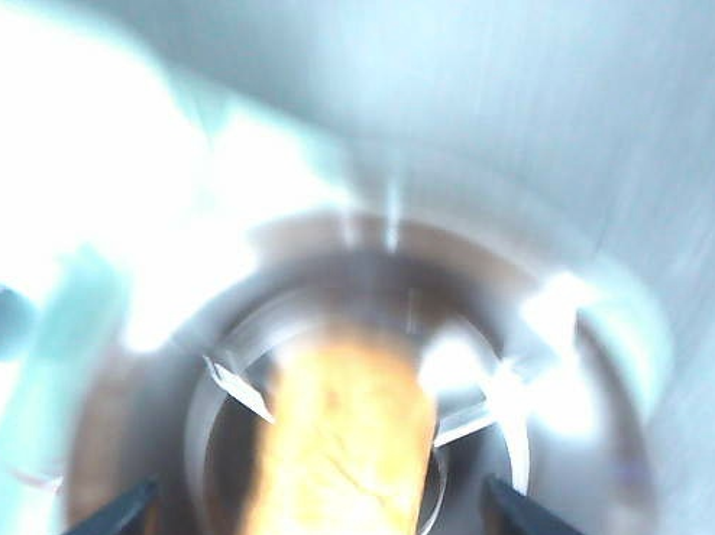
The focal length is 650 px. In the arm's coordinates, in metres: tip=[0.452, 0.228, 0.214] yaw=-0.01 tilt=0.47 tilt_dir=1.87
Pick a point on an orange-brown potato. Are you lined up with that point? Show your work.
Orange-brown potato: at (330, 498)
Spot straight below the gripper: (347, 472)
Error right in the picture ≈ -0.004 m
Error up in the picture ≈ -0.007 m
Picture right, in the arm's axes = (cos(yaw), sin(yaw)) = (cos(-0.01), sin(-0.01)) = (1.000, -0.010)
Picture up, in the arm's axes = (-sin(yaw), cos(yaw)) = (0.010, 1.000)
Move = error right × picture right + error up × picture up = -0.004 × (1.000, -0.010) + (-0.007) × (0.010, 1.000) = (-0.004, -0.007) m
Goal = tip + move = (0.452, 0.228) + (-0.004, -0.007) = (0.448, 0.221) m
Distance to move = √((-0.004)² + (-0.007)²) = 0.008 m
Lined up (within 0.02 m)? 0.008 < 0.02, so yes
